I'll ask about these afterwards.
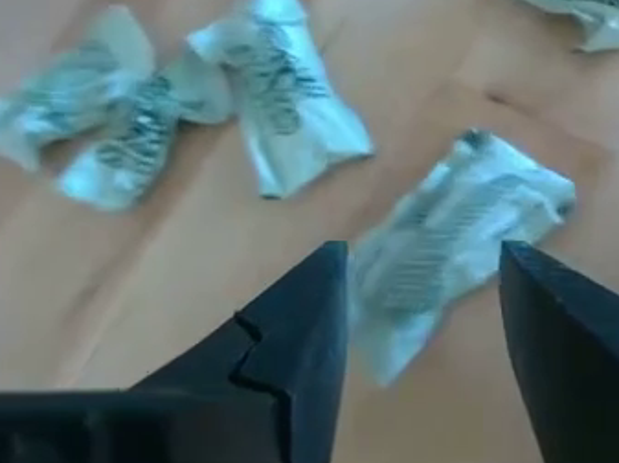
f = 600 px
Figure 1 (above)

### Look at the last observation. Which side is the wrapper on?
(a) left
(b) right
b

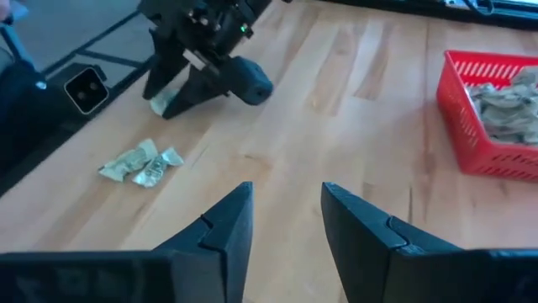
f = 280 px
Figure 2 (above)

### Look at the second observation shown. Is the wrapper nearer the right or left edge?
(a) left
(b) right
a

